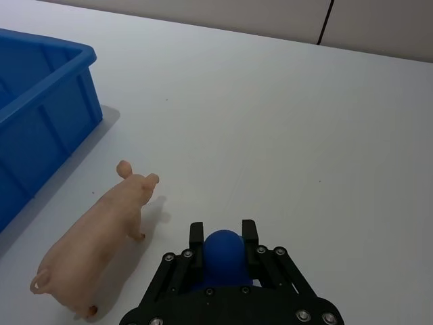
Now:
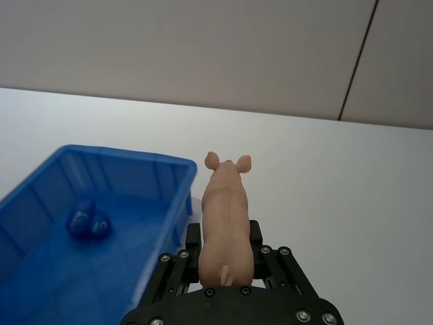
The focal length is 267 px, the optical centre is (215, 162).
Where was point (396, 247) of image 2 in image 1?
[343, 181]
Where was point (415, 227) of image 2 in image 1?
[373, 161]
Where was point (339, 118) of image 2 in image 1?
[318, 42]
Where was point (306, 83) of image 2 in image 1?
out of view
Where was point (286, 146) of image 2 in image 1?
[243, 65]
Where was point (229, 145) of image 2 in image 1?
[175, 59]
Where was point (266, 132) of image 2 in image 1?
[224, 49]
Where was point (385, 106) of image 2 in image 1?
[375, 30]
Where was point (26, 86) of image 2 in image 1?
out of view
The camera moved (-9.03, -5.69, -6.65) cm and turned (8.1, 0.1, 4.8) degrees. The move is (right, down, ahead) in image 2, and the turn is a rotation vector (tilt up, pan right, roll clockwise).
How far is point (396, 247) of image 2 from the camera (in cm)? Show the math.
Same point in image 1: (343, 181)
Lens distortion: small
Without the rotation = (343, 181) rotated by (-8.1, -0.1, -4.8) degrees = (347, 208)
Shift in x = 347 - 396 = -49 px
Pixels from centre = 347 - 215 = 132 px
Depth = (focal length * move right - pixels from centre * move ahead) / shift = (267 * (-9.03) - 132 * (-6.65)) / (-49) = (-2411.01 - (-877.8)) / (-49) = -1533.21 / (-49) = 31.3 cm
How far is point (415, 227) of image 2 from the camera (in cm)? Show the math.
Same point in image 1: (373, 161)
Lens distortion: small
Without the rotation = (373, 161) rotated by (-8.1, -0.1, -4.8) degrees = (374, 186)
Shift in x = 374 - 415 = -41 px
Pixels from centre = 374 - 215 = 159 px
Depth = (focal length * move right - pixels from centre * move ahead) / shift = (267 * (-9.03) - 159 * (-6.65)) / (-41) = (-2411.01 - (-1057.35)) / (-41) = -1353.66 / (-41) = 33.0 cm
